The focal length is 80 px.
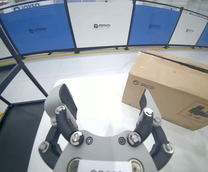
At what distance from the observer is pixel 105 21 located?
5.819ft

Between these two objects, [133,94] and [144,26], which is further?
[144,26]

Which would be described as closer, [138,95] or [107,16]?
[138,95]

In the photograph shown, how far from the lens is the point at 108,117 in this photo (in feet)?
1.017

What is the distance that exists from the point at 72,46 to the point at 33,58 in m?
1.062

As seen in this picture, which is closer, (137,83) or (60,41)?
(137,83)

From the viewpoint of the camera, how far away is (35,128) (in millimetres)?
495

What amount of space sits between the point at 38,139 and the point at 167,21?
127.73 inches

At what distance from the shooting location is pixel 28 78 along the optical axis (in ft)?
4.615

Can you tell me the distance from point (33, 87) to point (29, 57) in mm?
1360

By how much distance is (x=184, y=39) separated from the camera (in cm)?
242.5

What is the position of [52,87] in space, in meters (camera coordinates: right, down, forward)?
(-0.878, 0.035, 1.249)

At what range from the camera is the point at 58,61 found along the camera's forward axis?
1817 mm

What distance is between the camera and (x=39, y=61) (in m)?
1.806

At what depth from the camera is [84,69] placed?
63.71 inches

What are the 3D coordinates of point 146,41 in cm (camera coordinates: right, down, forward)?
(126.0, -134.8, 232.5)

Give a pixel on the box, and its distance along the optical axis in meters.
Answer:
[170, 97], 0.219 meters

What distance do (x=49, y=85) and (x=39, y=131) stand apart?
4.159 ft
